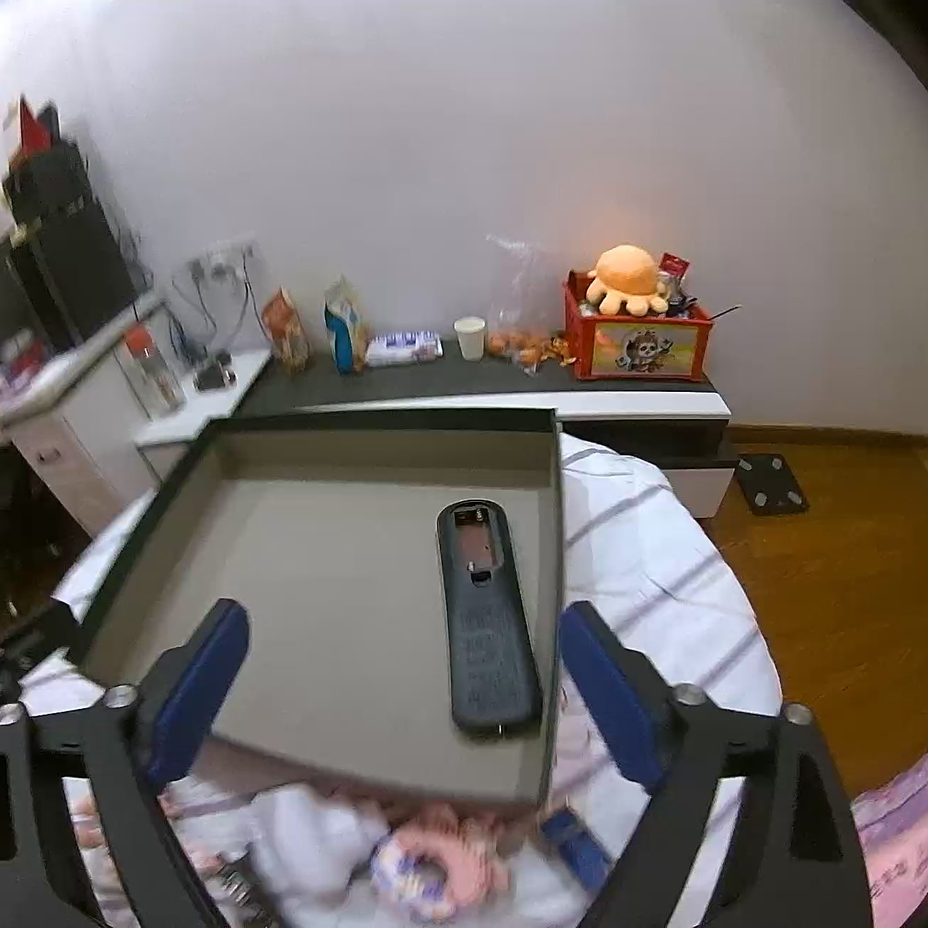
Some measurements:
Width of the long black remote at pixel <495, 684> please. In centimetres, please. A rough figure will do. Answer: 4
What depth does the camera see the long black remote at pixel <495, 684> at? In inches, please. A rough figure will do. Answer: 8
